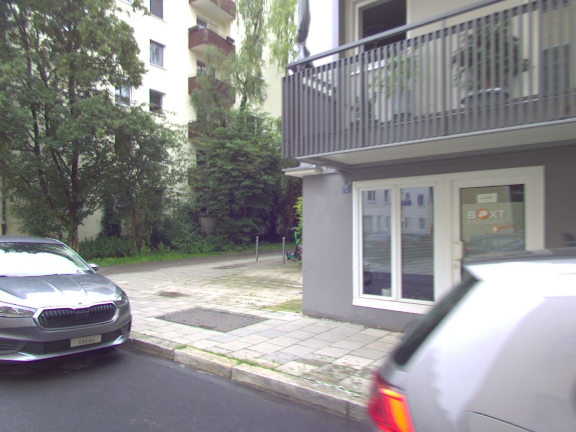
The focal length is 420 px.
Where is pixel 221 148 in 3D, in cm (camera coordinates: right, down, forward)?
(-342, -335, 2123)

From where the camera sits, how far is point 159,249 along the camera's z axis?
20.8 meters

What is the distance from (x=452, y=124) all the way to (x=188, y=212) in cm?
1905

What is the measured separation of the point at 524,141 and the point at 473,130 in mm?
1338

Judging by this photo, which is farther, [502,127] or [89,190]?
[89,190]

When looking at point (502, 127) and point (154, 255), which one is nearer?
point (502, 127)

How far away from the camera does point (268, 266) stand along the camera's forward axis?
14975 millimetres

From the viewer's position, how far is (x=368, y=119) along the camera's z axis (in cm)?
448

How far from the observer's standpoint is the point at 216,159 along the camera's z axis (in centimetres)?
2081

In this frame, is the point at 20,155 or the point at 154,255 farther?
the point at 154,255

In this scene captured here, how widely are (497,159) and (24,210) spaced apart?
55.8 feet

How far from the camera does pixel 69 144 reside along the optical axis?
13334 mm

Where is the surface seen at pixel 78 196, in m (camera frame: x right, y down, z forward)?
(-7.86, -0.70, 15.05)

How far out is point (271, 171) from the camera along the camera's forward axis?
892 inches

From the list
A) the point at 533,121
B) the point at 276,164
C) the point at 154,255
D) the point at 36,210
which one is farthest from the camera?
the point at 276,164

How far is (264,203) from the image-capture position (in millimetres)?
23404

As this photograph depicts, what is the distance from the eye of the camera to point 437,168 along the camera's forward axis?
558 centimetres

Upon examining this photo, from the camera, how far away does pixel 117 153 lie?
713 inches

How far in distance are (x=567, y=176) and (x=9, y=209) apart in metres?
19.4

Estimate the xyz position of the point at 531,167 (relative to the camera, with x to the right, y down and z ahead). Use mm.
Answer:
(2740, -534, 4979)

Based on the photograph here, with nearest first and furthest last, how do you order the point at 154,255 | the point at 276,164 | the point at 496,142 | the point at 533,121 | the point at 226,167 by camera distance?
the point at 533,121 → the point at 496,142 → the point at 154,255 → the point at 226,167 → the point at 276,164

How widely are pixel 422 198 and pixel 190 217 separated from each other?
14821mm

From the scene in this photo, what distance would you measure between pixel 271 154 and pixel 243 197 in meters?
2.72
